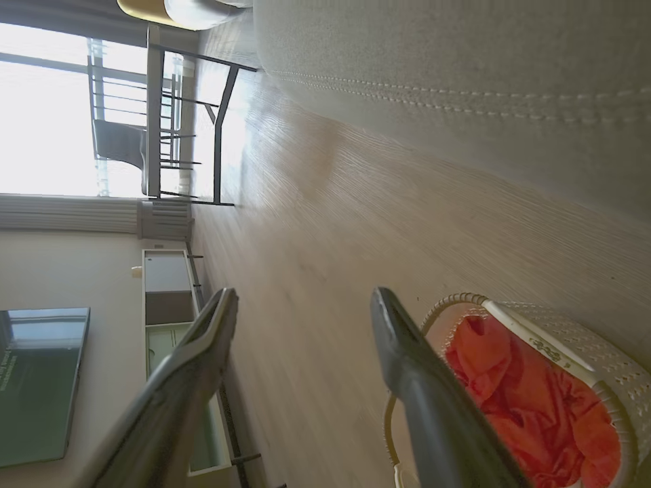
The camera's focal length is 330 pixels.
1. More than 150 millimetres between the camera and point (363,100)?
Yes.
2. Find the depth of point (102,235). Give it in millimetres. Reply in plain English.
Point (102,235) is at a depth of 3302 millimetres.
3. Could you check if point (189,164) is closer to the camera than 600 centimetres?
Yes.
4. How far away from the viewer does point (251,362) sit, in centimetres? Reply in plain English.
In camera coordinates, point (251,362) has a depth of 158.9 centimetres.
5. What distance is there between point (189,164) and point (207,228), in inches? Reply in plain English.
From point (189,164) to point (207,228) it is 26.7 inches.
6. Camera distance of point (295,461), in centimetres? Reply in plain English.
The range from the camera to point (295,461) is 115.6 centimetres.
